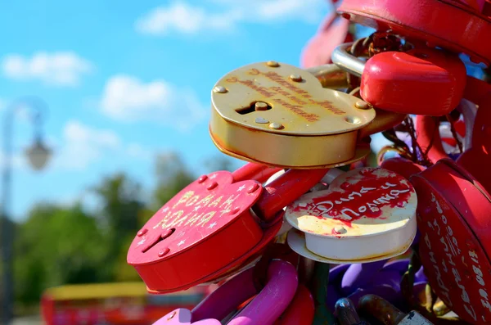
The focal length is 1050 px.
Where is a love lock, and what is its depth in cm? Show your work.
Pixel: (215, 226)
Opposite edges: (138, 272), (325, 170)
Apparent size = √((325 - 138)² + (272 - 170)²) = 213 px
Actual size ≈ 9.7 cm
Depth = focal length × actual size / apparent size = 1050 × 9.7 / 213 = 47.8 cm
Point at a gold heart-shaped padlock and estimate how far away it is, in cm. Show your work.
Pixel: (291, 119)
Opposite edges: (213, 106), (399, 122)
Apparent size = √((399 - 213)² + (122 - 106)²) = 187 px
Actual size ≈ 8.6 cm
Depth = focal length × actual size / apparent size = 1050 × 8.6 / 187 = 48.3 cm
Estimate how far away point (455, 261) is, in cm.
47.9
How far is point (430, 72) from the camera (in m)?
0.476
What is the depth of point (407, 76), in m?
0.475
